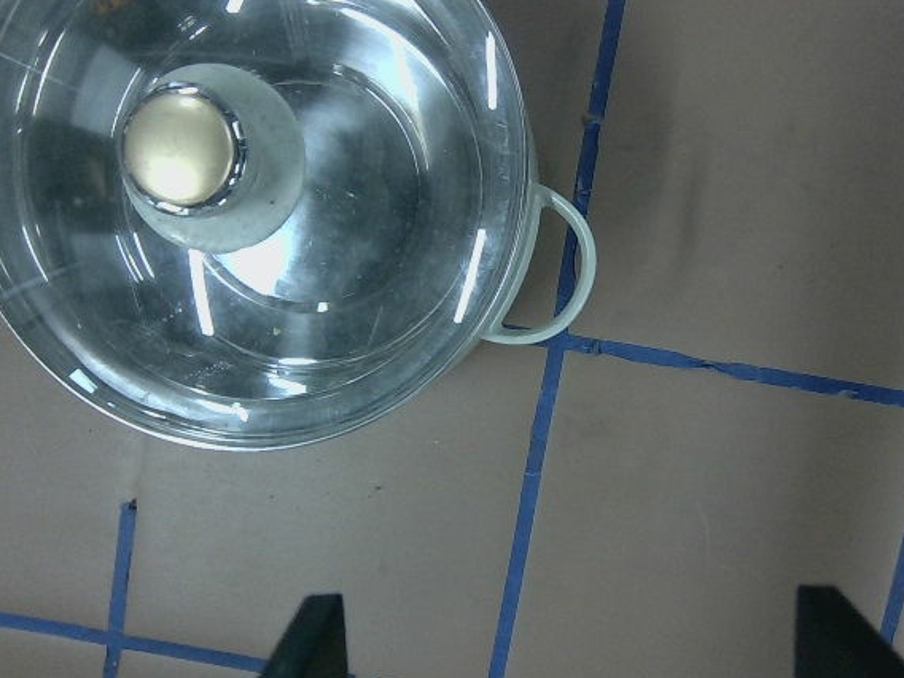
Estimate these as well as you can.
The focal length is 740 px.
lateral move to align with the lid knob seen at 180,151 (millimeters) ... left by 122
depth of the lid knob seen at 180,151 (millimeters) ... 245
